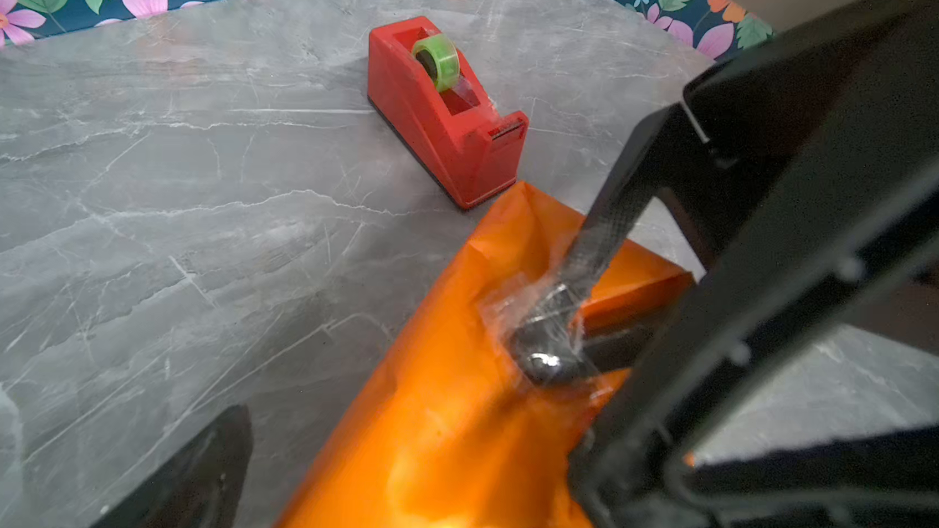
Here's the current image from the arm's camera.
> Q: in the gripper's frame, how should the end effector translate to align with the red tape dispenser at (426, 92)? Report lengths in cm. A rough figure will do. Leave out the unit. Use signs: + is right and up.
+0, +4
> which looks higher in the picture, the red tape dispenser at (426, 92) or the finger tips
the red tape dispenser at (426, 92)
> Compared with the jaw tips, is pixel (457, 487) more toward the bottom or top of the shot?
bottom
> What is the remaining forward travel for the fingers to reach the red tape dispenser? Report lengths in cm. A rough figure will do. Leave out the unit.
23
